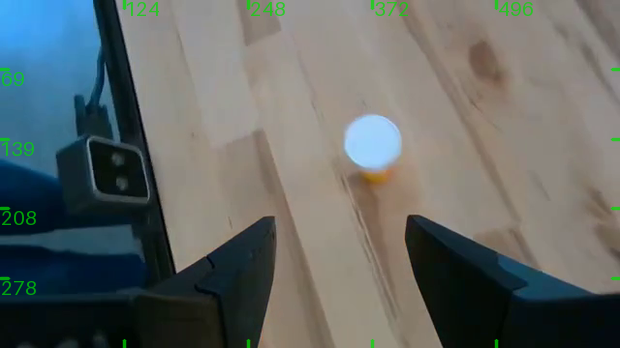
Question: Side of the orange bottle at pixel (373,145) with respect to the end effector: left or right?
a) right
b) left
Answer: a) right

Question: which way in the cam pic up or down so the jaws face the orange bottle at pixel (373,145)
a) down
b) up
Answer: b) up

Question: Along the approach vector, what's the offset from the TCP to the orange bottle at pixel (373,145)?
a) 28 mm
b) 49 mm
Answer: b) 49 mm

